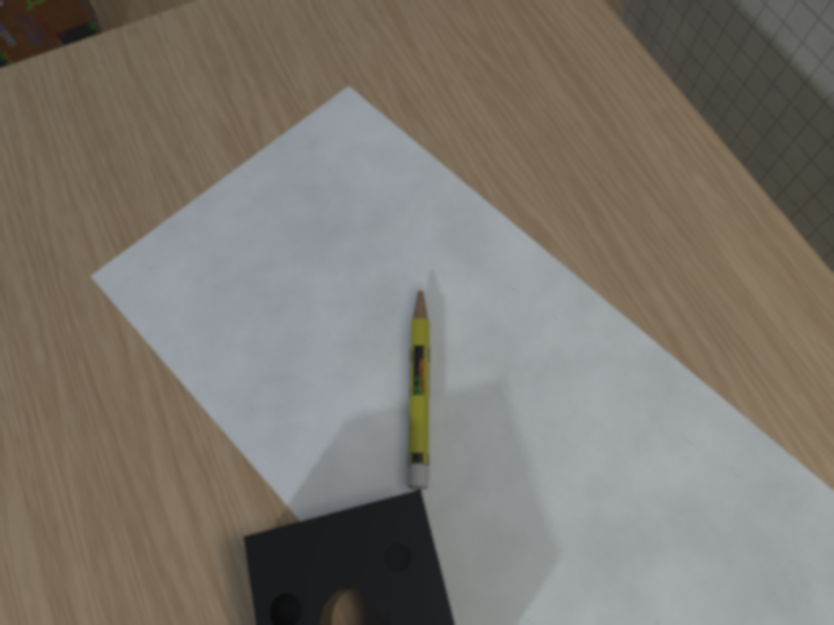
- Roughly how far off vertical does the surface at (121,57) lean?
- 90°.
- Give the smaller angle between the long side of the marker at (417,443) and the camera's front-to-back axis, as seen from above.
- 2°.
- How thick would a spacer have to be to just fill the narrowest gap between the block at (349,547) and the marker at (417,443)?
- 0.2 in.
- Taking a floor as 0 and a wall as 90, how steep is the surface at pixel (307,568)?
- 0°.
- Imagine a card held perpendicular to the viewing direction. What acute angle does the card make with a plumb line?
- 67°.
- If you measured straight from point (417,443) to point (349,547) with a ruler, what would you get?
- 3.1 in.
